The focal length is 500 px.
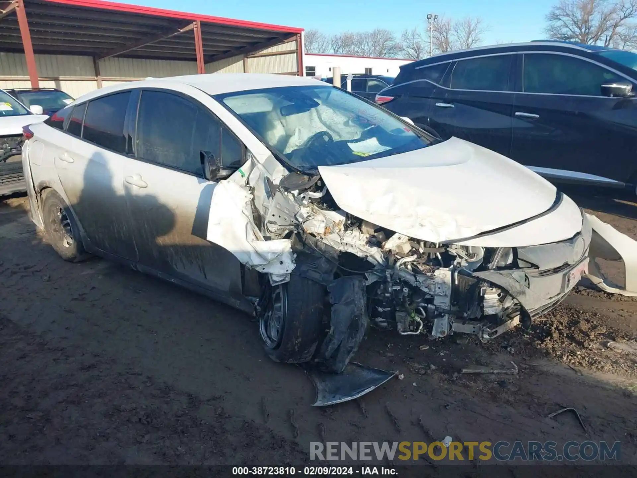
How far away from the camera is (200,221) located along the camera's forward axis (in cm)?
344

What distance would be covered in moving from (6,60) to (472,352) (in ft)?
72.7

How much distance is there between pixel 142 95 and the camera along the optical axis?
13.2 ft

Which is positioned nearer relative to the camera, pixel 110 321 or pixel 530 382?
pixel 530 382

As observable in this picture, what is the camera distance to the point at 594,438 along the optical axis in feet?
8.26

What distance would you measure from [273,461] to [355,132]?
241 centimetres

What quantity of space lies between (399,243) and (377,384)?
2.74 ft

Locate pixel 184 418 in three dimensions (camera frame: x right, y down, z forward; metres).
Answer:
(-0.75, 1.00, 2.80)

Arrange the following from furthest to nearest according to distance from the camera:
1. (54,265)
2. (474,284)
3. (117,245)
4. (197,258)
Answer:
(54,265) > (117,245) > (197,258) > (474,284)

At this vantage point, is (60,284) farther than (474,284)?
Yes

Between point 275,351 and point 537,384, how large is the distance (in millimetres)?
1571

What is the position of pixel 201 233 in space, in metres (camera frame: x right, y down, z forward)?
(-0.81, -0.04, 3.47)

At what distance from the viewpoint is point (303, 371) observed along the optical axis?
320cm

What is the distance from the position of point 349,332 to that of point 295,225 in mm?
736

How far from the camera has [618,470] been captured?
2.32 m

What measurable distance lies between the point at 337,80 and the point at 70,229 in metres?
7.37

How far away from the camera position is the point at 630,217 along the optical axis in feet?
18.9

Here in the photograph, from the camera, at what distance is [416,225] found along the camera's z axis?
2865mm

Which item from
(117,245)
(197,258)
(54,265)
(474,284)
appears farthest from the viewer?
(54,265)

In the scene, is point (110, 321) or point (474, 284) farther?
point (110, 321)

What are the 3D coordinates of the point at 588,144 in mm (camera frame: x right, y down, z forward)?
(2984, -1042, 5531)

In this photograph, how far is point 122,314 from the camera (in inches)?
159

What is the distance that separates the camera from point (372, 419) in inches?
108
